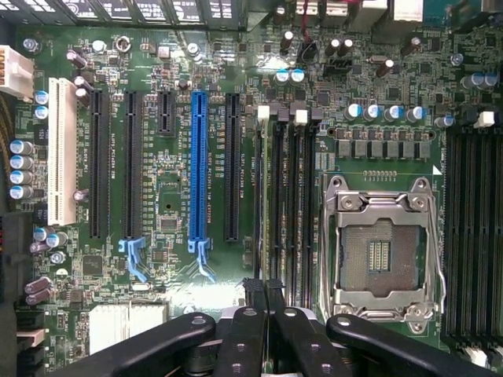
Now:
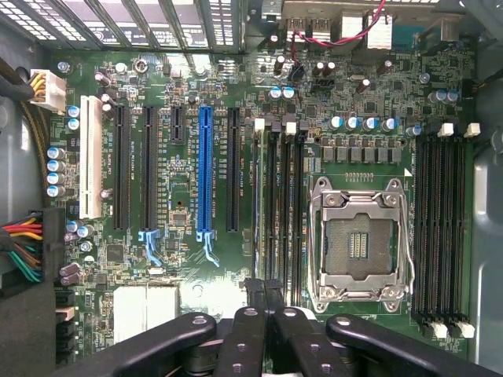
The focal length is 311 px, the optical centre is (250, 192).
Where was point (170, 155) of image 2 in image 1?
[158, 149]
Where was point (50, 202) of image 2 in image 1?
[16, 205]
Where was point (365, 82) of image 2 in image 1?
[388, 62]
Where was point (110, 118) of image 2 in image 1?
[86, 105]
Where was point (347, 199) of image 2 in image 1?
[367, 201]
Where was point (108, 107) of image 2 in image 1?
[83, 92]
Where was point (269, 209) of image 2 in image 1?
[274, 213]
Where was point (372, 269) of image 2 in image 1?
[395, 284]
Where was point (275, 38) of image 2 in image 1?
[282, 11]
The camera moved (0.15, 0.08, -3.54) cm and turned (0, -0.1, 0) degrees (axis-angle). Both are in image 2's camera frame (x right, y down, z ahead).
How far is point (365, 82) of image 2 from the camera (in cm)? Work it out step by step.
In image 1: (388, 62)
Lens distortion: small
Corrected for the turn = (388, 62) rotated by (0, 0.1, 0) degrees = (389, 62)
Disparity in x = 389 - 365 = 24 px
Pixels from centre = 389 - 250 = 139 px
Depth = (focal length * move right - pixels from centre * move ahead) / disparity = (311 * 0.15 - 139 * (-3.54)) / 24 = (46.65 - (-492.06)) / 24 = 538.71 / 24 = 22.4 cm
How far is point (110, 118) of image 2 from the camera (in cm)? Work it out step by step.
In image 1: (86, 105)
Lens distortion: small
Corrected for the turn = (86, 105) rotated by (0, 0.1, 0) degrees = (87, 105)
Disparity in x = 87 - 110 = -23 px
Pixels from centre = 87 - 250 = -163 px
Depth = (focal length * move right - pixels from centre * move ahead) / disparity = (311 * 0.15 - (-163) * (-3.54)) / (-23) = (46.65 - 577.02) / (-23) = -530.37 / (-23) = 23.1 cm
